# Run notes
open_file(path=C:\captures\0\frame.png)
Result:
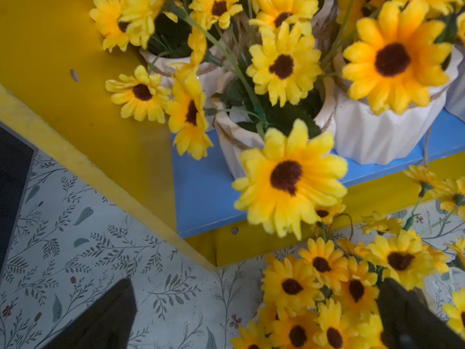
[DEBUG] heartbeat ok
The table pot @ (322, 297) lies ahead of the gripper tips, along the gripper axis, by 3 cm.
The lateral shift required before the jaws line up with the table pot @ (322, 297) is 4 cm right.
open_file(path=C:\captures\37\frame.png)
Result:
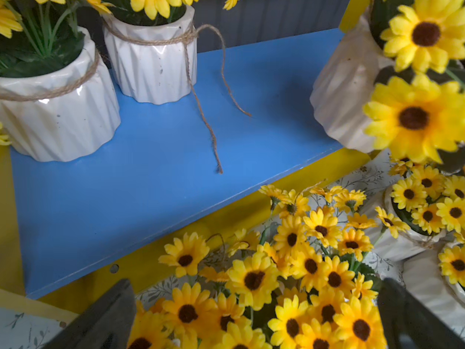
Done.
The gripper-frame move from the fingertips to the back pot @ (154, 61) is 10 cm left, 5 cm up and 19 cm forward.
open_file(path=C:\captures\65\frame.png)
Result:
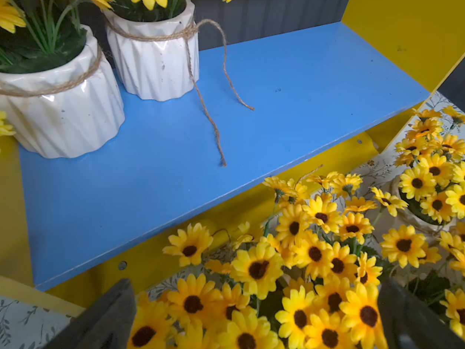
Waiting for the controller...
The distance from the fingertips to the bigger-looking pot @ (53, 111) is 19 cm.
